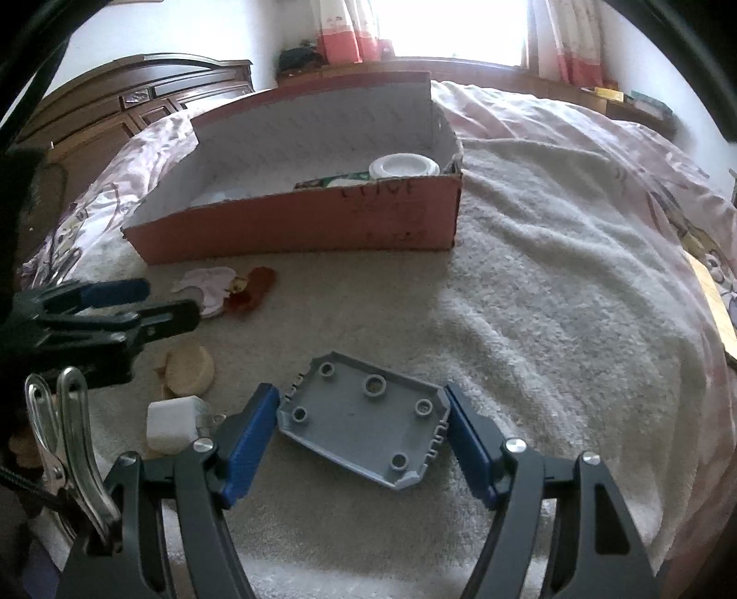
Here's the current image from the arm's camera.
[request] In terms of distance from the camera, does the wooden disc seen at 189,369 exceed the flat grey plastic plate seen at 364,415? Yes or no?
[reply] Yes
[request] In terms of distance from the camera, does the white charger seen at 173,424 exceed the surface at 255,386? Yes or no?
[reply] No
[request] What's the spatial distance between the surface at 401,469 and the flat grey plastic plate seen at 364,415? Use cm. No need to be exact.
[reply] About 3 cm
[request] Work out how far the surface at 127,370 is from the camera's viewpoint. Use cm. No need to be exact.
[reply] About 8 cm
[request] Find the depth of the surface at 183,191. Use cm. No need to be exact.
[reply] About 25 cm
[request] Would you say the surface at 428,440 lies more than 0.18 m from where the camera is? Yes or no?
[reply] No
